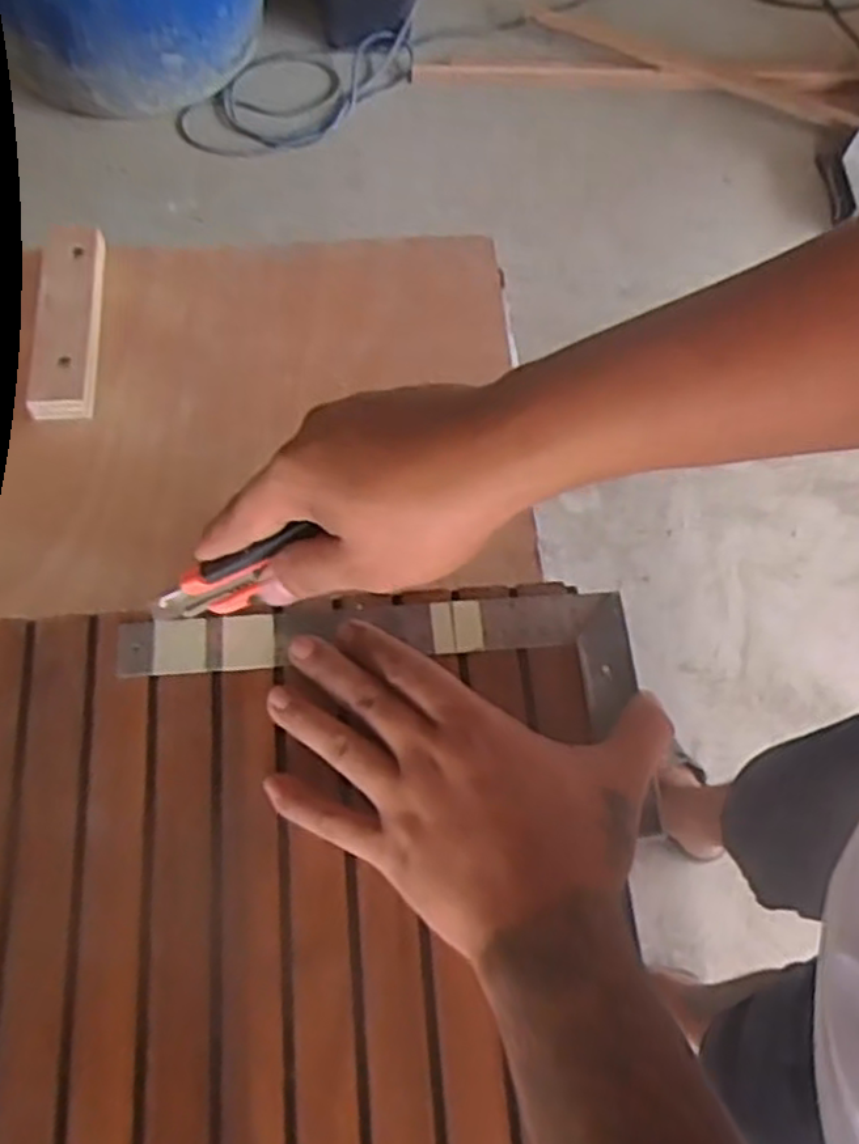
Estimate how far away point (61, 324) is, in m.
0.55
